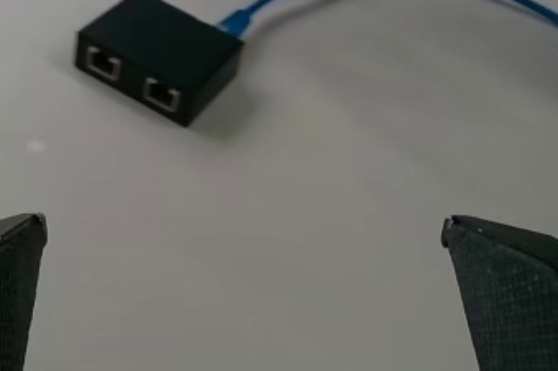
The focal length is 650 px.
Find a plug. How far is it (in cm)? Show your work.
Location: (160, 56)
Edges: (93, 23), (223, 88)
Apparent span = √((223 - 93)² + (88 - 23)²) = 145 px
Physical span ≈ 5.7 cm
Distance = focal length · physical span / apparent span = 650 · 5.7 / 145 = 25.6 cm
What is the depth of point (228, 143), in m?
0.24
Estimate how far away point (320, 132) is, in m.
0.26
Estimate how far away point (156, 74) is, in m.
0.24
